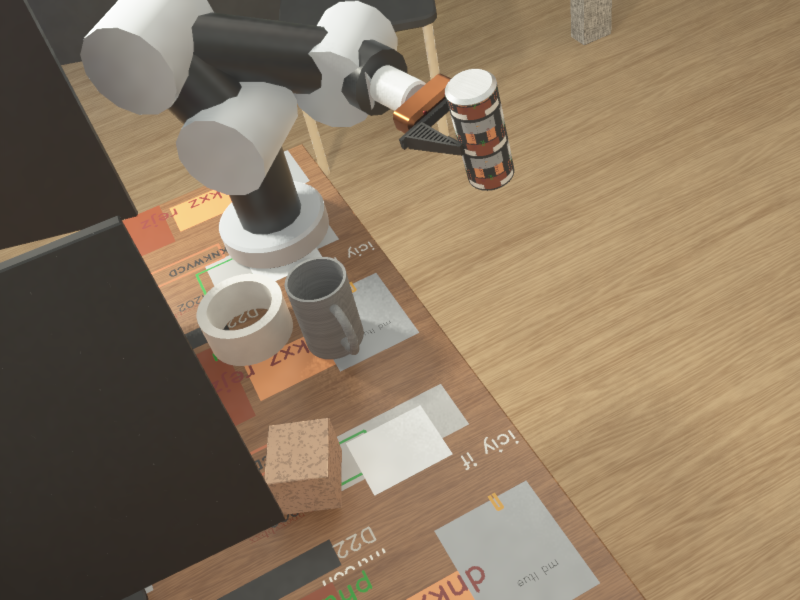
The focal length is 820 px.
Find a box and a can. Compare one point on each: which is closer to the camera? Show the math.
Box: at (304, 466), depth ≈ 74.9 cm
Can: at (480, 128), depth ≈ 83.4 cm
Compare the depths: 74.9 < 83.4
Closer: box
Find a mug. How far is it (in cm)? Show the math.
Location: (327, 310)
Opposite edges: (309, 259), (339, 357)
Apparent size = √((339 - 309)² + (357 - 259)²) = 102 px
Real size ≈ 11.3 cm
Distance = focal length × real size / apparent size = 820 × 11.3 / 102 = 90.8 cm
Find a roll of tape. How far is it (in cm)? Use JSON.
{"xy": [240, 301], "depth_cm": 97.0}
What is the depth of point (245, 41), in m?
0.90
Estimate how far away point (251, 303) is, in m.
0.98
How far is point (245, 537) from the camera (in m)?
0.64
